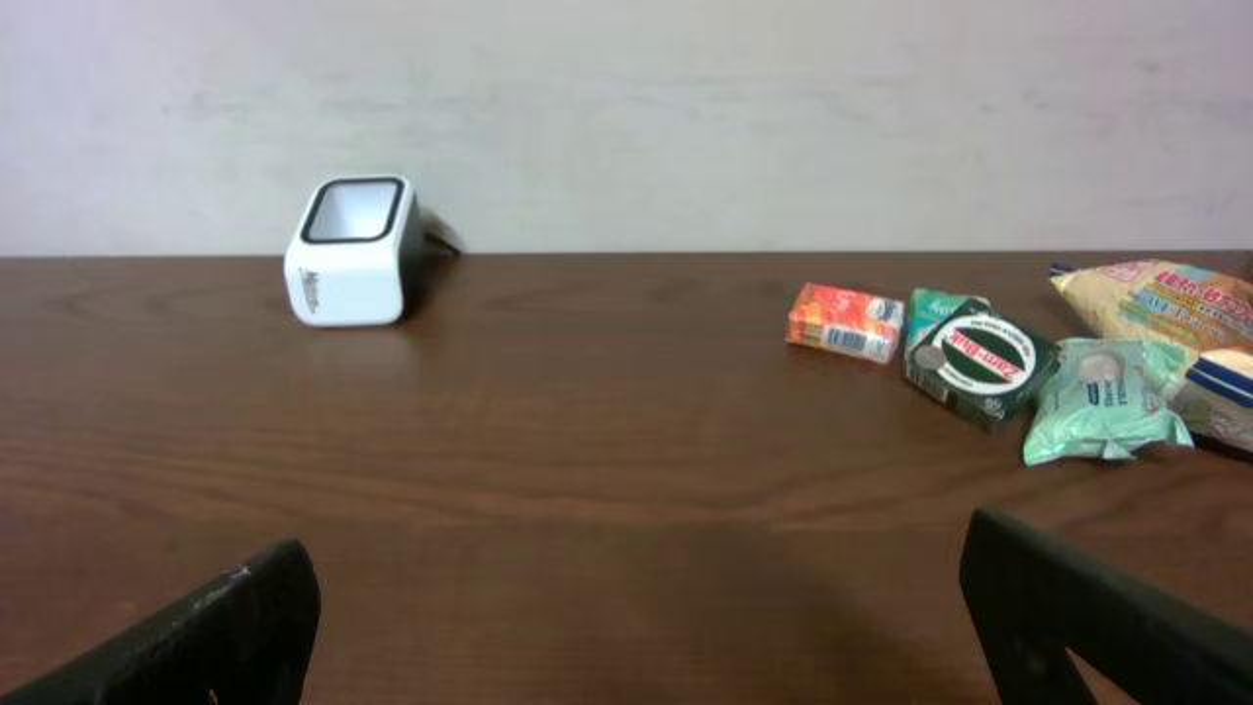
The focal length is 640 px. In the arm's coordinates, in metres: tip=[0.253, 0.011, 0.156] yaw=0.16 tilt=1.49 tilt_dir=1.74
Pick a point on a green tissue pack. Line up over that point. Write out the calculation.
Green tissue pack: at (1107, 394)
Where the gripper would land: below the image
Error right in the image ≈ 0.260 m
Error up in the image ≈ 0.225 m
Image right, in the arm's axes = (cos(yaw), sin(yaw)) = (cos(0.16), sin(0.16)) = (0.987, 0.159)
Image up, in the arm's axes = (-sin(yaw), cos(yaw)) = (-0.159, 0.987)
Move = error right * image right + error up * image up = 0.260 * (0.987, 0.159) + 0.225 * (-0.159, 0.987) = (0.221, 0.263) m
Goal = tip + move = (0.253, 0.011) + (0.221, 0.263) = (0.474, 0.274) m
Distance to move = sqrt(0.221^2 + 0.263^2) = 0.344 m
Lined up before moving (within 0.02 m)? 0.344 >= 0.02, so no
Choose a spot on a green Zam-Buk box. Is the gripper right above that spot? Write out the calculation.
Green Zam-Buk box: at (981, 365)
Where the gripper would land: below the image
Error right in the image ≈ 0.212 m
Error up in the image ≈ 0.264 m
Image right, in the arm's axes = (cos(yaw), sin(yaw)) = (cos(0.16), sin(0.16)) = (0.987, 0.159)
Image up, in the arm's axes = (-sin(yaw), cos(yaw)) = (-0.159, 0.987)
Move = error right * image right + error up * image up = 0.212 * (0.987, 0.159) + 0.264 * (-0.159, 0.987) = (0.167, 0.294) m
Goal = tip + move = (0.253, 0.011) + (0.167, 0.294) = (0.420, 0.305) m
Distance to move = sqrt(0.167^2 + 0.294^2) = 0.338 m
Lined up (within 0.02 m)? 0.338 >= 0.02, so no
